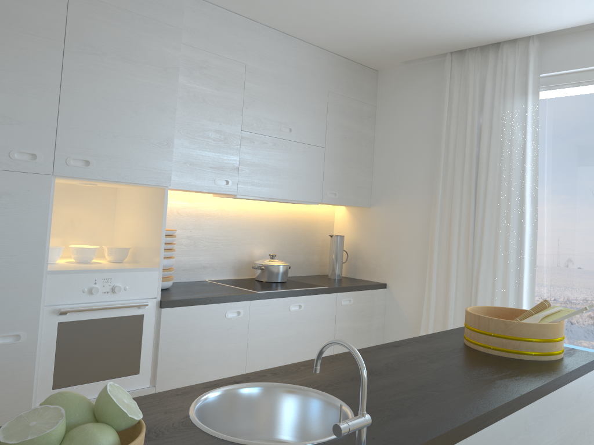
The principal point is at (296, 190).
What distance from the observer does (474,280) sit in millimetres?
3451

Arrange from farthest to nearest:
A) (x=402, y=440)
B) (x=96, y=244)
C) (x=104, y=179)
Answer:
(x=96, y=244) > (x=104, y=179) > (x=402, y=440)

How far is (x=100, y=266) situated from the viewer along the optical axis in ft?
8.45

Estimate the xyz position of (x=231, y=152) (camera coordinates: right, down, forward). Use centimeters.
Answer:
(-42, -24, 325)

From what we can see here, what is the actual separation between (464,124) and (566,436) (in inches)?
91.1

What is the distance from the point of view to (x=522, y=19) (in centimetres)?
309

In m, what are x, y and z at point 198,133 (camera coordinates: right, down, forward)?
(-0.59, -0.34, 3.07)

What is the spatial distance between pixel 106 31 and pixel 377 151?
2430 millimetres

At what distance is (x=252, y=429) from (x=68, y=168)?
152 centimetres

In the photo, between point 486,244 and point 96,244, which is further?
point 486,244

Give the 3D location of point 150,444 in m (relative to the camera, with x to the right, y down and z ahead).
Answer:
(-0.30, 0.52, 1.04)

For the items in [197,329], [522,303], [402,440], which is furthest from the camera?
[522,303]

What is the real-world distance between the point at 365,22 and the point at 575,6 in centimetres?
119

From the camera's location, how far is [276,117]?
3516 millimetres

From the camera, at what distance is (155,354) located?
8.81 feet

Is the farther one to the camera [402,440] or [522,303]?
[522,303]

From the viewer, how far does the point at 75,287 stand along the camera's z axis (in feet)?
7.85

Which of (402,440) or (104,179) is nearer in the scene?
(402,440)

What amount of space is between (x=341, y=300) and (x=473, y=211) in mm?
1111

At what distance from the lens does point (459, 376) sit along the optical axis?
1.65 m

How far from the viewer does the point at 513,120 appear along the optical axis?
338 centimetres

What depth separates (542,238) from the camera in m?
3.36

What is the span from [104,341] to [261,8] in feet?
6.91
